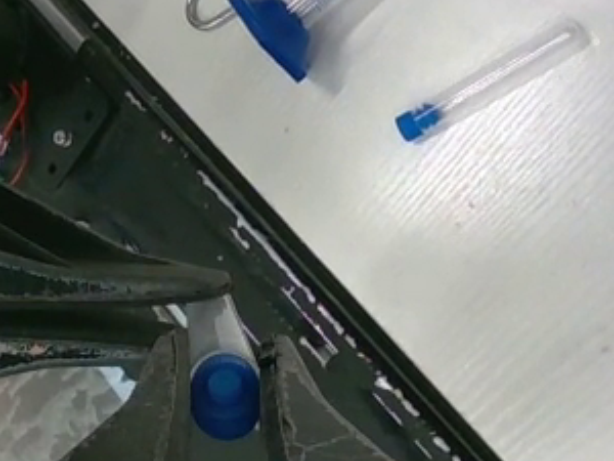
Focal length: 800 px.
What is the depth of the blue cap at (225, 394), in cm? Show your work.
True span ≈ 1.4 cm
Edges: (225, 353), (225, 439)
Span in pixels = 439 − 353 = 86 px
Distance from the camera = focal length × true span / span in pixels = 800 × 1.4 / 86 = 13.0 cm
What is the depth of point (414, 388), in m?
0.36
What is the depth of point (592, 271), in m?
0.33
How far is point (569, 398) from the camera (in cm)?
32.9
